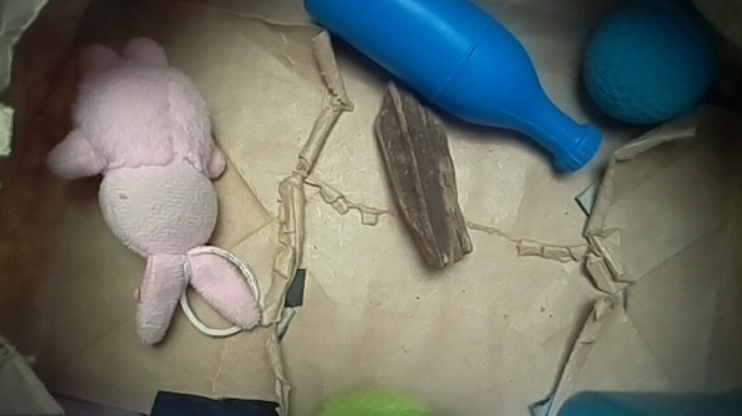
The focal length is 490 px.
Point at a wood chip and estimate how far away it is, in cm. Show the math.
Pixel: (423, 175)
Edges: (398, 87), (444, 268)
Span in pixels = sqrt((444 - 398)**2 + (268 - 87)**2) = 187 px
True span ~ 6.6 cm
Distance from the camera = focal length * true span / span in pixels = 490 * 6.6 / 187 = 17.3 cm
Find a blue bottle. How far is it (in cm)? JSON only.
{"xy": [446, 44], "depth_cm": 15.0}
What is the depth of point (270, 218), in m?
0.178
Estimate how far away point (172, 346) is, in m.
0.177
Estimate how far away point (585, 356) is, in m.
0.176
